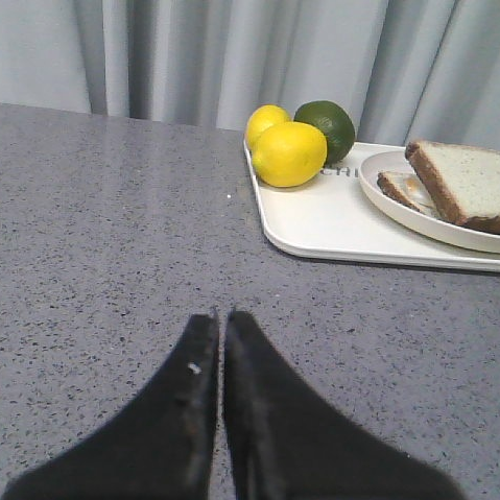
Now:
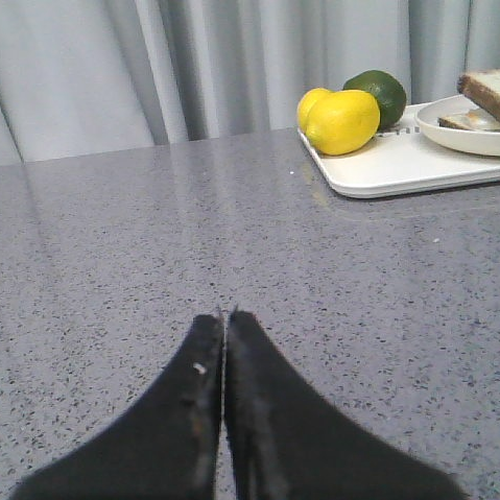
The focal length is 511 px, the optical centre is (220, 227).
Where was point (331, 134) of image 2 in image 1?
[276, 167]
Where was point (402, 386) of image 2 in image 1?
out of view
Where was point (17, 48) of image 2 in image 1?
out of view
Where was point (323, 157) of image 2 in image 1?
[262, 185]
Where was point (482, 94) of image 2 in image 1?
[426, 170]
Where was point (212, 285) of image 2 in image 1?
[119, 340]
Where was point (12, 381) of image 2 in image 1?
out of view
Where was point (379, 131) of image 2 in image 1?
[321, 164]
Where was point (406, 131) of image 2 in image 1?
[346, 172]
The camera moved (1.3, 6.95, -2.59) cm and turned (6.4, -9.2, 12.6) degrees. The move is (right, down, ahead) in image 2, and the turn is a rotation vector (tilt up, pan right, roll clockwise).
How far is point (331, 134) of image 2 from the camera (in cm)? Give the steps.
Same point in image 1: (276, 167)
Lens distortion: small
Corrected for the turn = (276, 167) rotated by (-6.4, 9.2, -12.6) degrees = (351, 203)
Shift in y = 203 - 134 = 69 px
Pixels from centre = 203 - 227 = -24 px
Depth = (focal length * move down - pixels from centre * move ahead) / shift = (511 * 6.95 - (-24) * (-2.59)) / 69 = (3551.45 - 62.16) / 69 = 3489.29 / 69 = 50.6 cm
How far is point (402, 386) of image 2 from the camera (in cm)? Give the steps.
Same point in image 1: out of view, so can't triangulate
Estimated depth ≈ 21.8 cm
